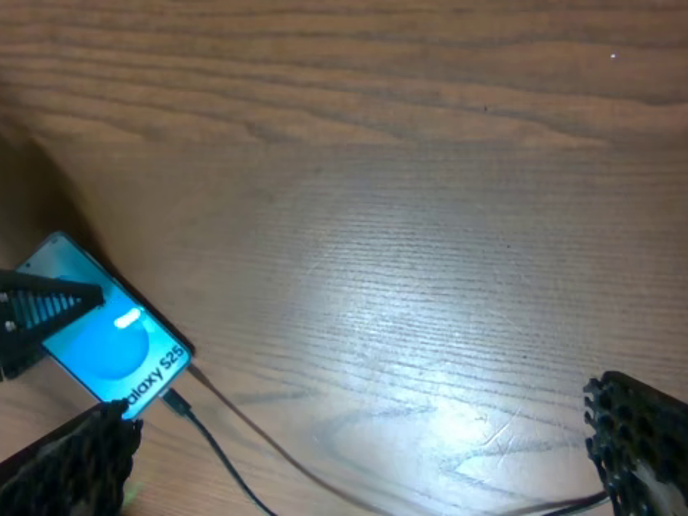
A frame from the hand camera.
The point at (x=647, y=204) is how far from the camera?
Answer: 0.245 meters
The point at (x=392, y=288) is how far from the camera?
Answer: 0.301 meters
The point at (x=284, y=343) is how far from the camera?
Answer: 0.338 meters
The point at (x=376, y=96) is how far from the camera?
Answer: 0.268 meters
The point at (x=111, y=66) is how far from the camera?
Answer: 0.311 meters
